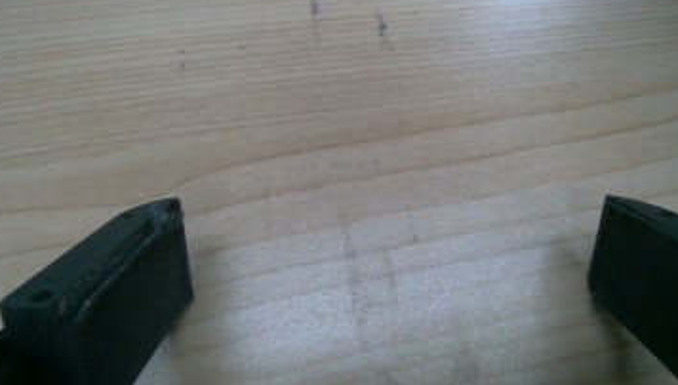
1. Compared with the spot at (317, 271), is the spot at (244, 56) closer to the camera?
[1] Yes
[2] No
[2] No
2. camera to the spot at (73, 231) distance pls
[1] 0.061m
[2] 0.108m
[2] 0.108m
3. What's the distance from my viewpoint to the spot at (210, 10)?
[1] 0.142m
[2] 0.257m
[1] 0.142m
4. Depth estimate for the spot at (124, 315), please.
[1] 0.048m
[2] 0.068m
[2] 0.068m
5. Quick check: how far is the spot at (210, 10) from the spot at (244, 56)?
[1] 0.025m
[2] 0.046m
[1] 0.025m
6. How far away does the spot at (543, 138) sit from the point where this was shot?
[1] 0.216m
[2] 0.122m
[2] 0.122m
